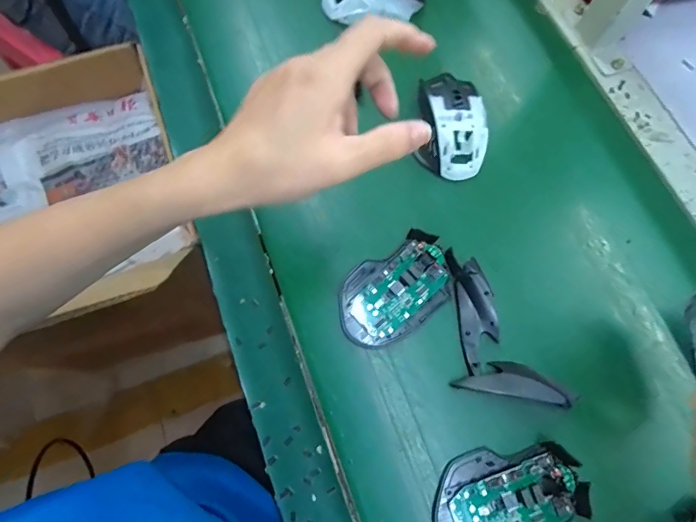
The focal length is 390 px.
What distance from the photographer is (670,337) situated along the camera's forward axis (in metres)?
0.347

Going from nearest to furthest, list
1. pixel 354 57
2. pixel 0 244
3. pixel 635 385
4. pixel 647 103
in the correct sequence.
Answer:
pixel 354 57
pixel 0 244
pixel 635 385
pixel 647 103

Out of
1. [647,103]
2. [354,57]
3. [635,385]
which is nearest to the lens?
[354,57]

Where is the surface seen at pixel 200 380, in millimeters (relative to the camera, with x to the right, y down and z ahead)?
(-385, 313, 1029)

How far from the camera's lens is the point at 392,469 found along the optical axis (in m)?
0.313

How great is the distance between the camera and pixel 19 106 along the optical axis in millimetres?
642

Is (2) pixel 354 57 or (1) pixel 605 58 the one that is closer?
(2) pixel 354 57

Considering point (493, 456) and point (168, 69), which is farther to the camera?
point (168, 69)

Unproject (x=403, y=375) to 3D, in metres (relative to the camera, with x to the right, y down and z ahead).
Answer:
(0.047, 0.097, 0.333)

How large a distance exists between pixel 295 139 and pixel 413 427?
0.244 meters

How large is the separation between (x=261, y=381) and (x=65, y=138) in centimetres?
59.5

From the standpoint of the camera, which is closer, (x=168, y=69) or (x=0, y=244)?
(x=0, y=244)

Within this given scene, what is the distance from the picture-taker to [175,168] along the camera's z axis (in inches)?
8.42

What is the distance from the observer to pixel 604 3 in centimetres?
40.7

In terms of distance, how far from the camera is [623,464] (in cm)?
35.5

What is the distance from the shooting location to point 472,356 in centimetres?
33.6

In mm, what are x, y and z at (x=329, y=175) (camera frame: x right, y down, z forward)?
(-10, -45, 208)

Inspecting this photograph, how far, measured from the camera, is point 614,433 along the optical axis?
366 millimetres

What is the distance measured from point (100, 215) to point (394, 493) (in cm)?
28.7

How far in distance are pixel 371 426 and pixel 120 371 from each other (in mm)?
1002

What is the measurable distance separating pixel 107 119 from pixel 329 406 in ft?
2.108

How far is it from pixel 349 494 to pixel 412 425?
72 mm

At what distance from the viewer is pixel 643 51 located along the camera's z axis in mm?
448
